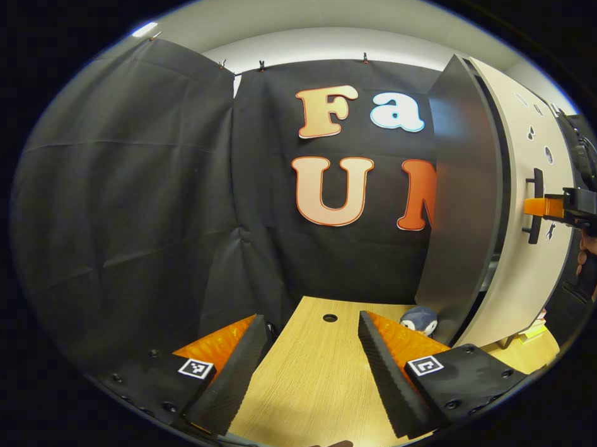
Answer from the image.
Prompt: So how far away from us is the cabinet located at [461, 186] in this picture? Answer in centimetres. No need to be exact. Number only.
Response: 36

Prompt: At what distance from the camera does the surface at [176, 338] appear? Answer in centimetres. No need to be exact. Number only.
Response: 57

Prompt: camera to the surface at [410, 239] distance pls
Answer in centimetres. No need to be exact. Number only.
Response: 72

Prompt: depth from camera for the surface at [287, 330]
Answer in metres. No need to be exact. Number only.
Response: 0.63

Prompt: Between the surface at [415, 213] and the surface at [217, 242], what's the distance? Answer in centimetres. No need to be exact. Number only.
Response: 80

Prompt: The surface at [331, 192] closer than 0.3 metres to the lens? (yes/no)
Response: no

